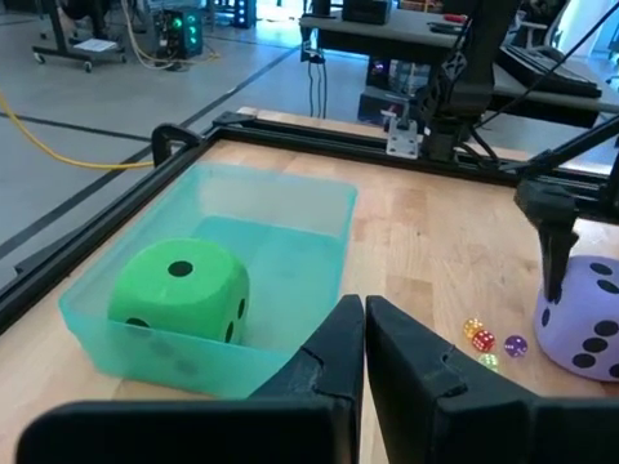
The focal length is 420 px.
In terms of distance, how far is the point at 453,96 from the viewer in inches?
23.20

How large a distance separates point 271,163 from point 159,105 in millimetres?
2982

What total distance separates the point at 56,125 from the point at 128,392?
301.4cm

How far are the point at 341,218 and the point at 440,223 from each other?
0.481 feet

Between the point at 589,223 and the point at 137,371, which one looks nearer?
the point at 137,371

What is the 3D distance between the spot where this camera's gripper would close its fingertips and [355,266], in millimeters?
338

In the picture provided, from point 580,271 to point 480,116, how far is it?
1.165 feet

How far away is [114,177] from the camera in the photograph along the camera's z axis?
2.246 m

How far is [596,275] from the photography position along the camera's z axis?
330mm

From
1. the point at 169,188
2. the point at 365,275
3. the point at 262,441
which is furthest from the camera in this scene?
the point at 169,188

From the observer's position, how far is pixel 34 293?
1.185 feet

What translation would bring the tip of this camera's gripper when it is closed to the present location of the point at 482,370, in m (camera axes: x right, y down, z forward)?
(0.014, 0.002, -0.044)

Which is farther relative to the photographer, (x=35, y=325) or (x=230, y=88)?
(x=230, y=88)

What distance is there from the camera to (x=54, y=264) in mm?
382

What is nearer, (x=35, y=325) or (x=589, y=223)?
(x=35, y=325)

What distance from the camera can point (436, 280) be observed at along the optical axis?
434 millimetres

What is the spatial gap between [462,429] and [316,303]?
0.344 metres

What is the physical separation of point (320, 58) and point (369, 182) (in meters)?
0.661

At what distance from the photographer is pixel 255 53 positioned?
16.358 ft

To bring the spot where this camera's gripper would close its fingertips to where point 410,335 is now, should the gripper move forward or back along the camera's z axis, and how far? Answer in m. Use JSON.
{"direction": "back", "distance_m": 0.029}

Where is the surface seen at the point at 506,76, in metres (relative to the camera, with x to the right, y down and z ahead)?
(0.489, -0.386, 1.018)

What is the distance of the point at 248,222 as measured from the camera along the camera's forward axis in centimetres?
49.4

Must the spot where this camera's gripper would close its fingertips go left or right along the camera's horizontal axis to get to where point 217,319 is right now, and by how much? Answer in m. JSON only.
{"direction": "left", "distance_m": 0.076}

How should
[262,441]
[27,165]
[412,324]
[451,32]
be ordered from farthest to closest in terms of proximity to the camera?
1. [27,165]
2. [451,32]
3. [412,324]
4. [262,441]

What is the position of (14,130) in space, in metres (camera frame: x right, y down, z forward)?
(-1.833, -0.629, 2.647)

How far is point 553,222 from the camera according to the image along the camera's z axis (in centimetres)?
31.8

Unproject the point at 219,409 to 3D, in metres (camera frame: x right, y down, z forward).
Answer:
(-0.008, 0.015, 0.035)
